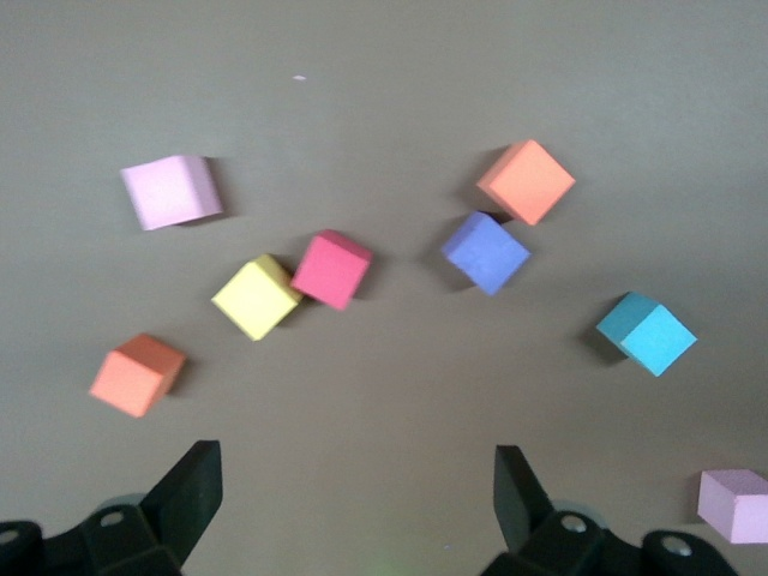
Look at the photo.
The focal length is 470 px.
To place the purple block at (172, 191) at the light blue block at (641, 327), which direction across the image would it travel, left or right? right
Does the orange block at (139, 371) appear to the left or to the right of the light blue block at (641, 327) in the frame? left
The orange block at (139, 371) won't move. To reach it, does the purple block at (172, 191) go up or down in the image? down
